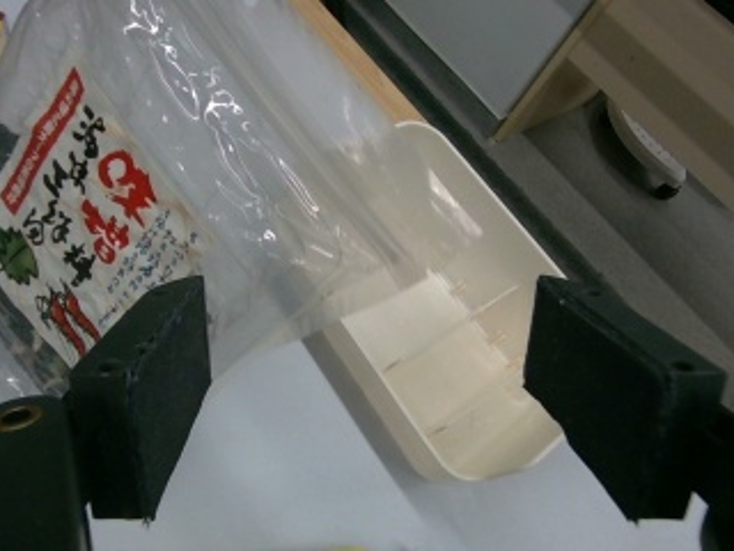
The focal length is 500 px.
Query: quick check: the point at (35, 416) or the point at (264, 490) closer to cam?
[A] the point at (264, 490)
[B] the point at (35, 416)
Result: [B] the point at (35, 416)
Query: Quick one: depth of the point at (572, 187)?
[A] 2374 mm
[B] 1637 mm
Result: [B] 1637 mm
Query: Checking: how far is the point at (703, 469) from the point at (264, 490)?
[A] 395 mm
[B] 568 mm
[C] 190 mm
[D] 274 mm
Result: [D] 274 mm
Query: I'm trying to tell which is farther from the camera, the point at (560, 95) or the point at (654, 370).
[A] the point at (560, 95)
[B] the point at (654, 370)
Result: [A] the point at (560, 95)
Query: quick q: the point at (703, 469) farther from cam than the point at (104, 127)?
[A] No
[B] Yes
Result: [A] No
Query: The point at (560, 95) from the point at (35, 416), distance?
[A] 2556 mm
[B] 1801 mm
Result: [B] 1801 mm
